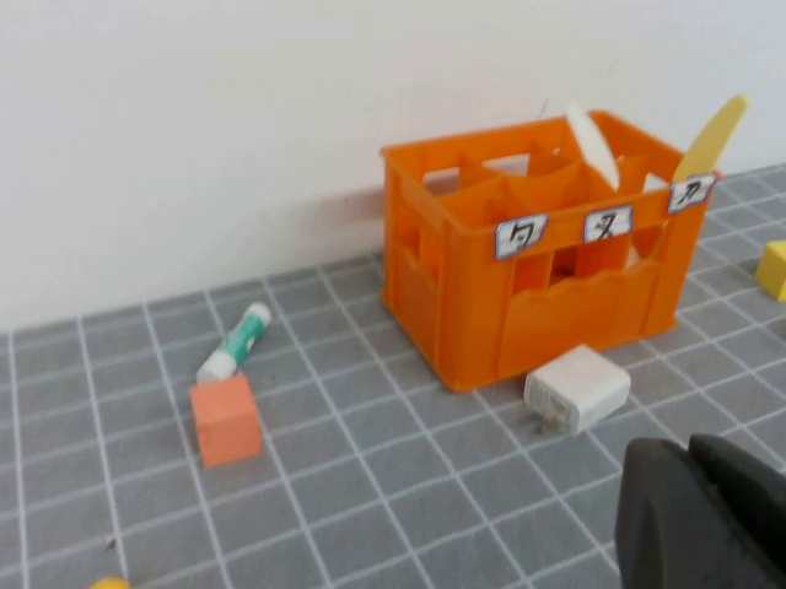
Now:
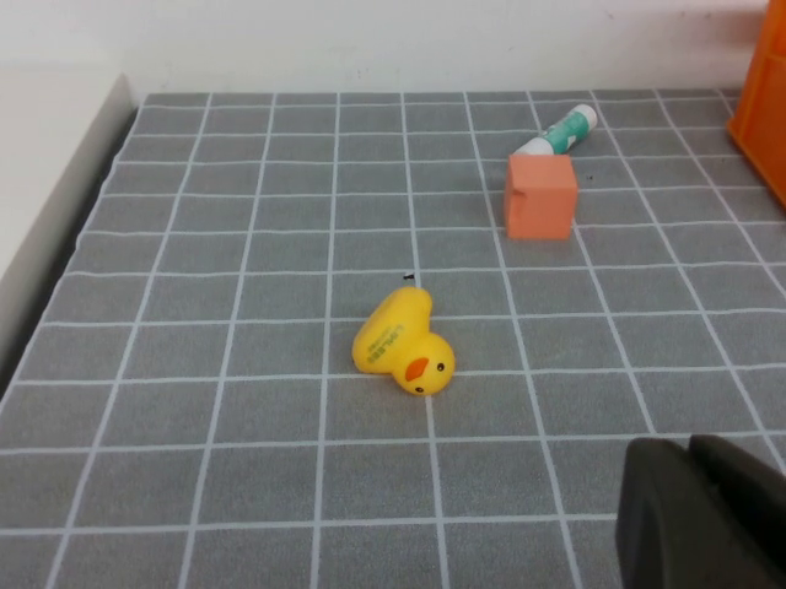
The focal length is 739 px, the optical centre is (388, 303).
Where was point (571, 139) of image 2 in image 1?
[250, 342]
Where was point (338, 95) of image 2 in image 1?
[10, 335]
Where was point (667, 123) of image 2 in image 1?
[333, 300]
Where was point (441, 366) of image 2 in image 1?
out of view
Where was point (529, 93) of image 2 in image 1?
[208, 294]
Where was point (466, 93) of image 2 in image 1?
[146, 305]
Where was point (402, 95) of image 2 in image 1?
[79, 319]
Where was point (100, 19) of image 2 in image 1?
out of view
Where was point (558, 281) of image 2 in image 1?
[257, 504]
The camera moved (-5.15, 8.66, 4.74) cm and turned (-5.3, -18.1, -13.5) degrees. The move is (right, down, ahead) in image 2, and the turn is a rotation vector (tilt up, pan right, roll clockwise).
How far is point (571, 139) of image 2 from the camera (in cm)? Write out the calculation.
Same point in image 1: (250, 342)
Lens distortion: small
Corrected for the turn = (250, 342) rotated by (5.3, 18.1, 13.5) degrees = (486, 268)
Parallax in y = 268 - 139 = 129 px
Pixels from centre = 268 - 303 = -35 px
Depth = (focal length * move down - pixels from centre * move ahead) / parallax = (739 * 8.66 - (-35) * 4.74) / 129 = (6399.74 - (-165.9)) / 129 = 6565.64 / 129 = 50.9 cm
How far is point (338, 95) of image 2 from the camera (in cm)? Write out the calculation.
Same point in image 1: (10, 335)
Lens distortion: small
Corrected for the turn = (10, 335) rotated by (5.3, 18.1, 13.5) degrees = (279, 212)
Parallax in y = 212 - 95 = 117 px
Pixels from centre = 212 - 303 = -91 px
Depth = (focal length * move down - pixels from centre * move ahead) / parallax = (739 * 8.66 - (-91) * 4.74) / 117 = (6399.74 - (-431.34)) / 117 = 6831.08 / 117 = 58.4 cm
